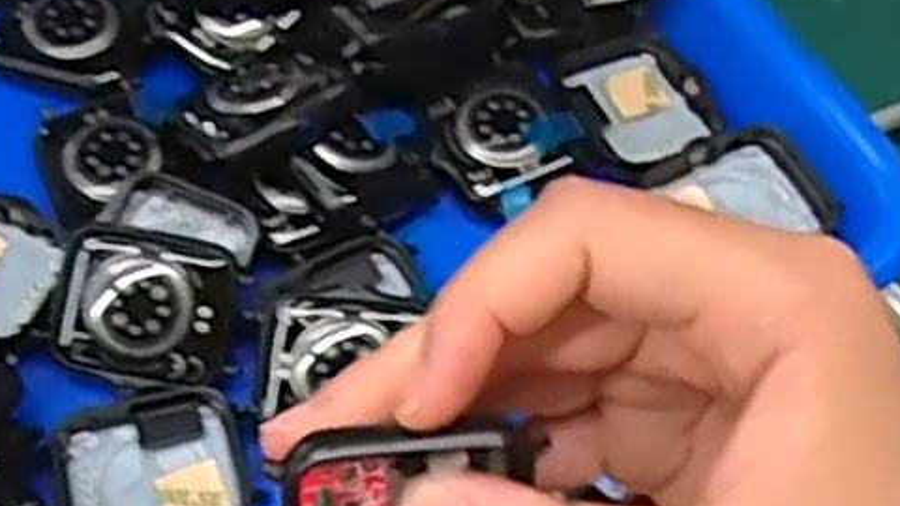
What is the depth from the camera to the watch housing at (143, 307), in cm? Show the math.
Edges: (50, 307), (238, 307)
Physical size parallel to the image plane ≈ 4.4 cm
Size in the image = 238 − 50 = 188 px
Focal length ≈ 1280 px
Depth = focal length × physical size / size in the image = 1280 × 4.4 / 188 = 30.0 cm
